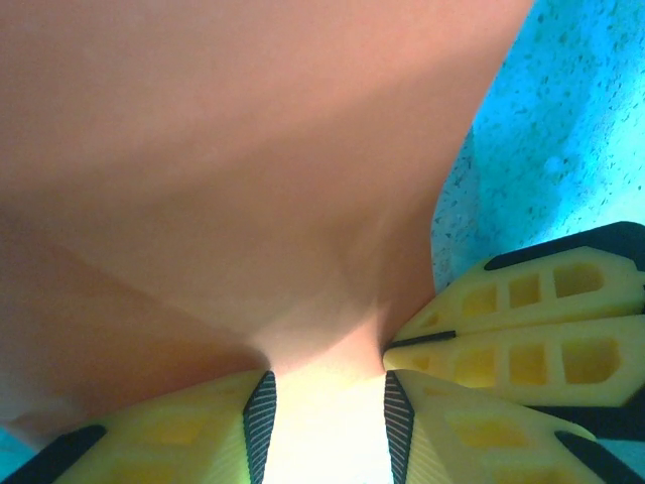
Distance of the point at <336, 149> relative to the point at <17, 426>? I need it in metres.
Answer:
I'd say 0.074 metres.
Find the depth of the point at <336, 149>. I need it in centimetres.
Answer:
Somewhere near 8.0 centimetres.
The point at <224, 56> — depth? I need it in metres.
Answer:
Around 0.061 metres.
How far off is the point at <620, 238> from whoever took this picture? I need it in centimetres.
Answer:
The depth is 9.4 centimetres.
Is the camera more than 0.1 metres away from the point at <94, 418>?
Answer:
No.
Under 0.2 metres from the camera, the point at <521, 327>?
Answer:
Yes.
